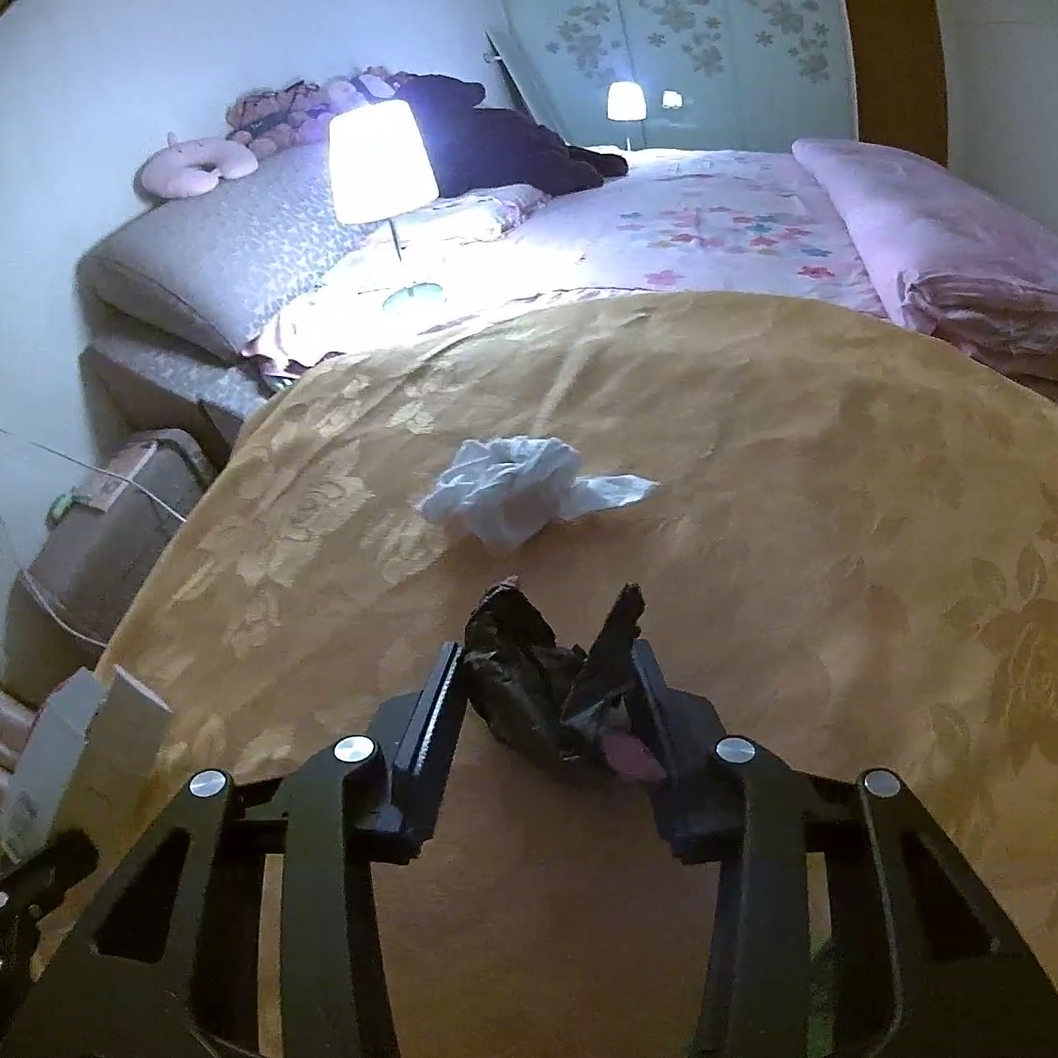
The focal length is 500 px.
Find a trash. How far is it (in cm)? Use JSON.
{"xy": [548, 699], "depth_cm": 10.4}
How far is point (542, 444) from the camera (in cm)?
16.1
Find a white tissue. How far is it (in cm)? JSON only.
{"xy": [502, 487], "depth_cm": 15.3}
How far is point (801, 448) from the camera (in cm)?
17.8
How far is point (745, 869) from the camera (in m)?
0.051
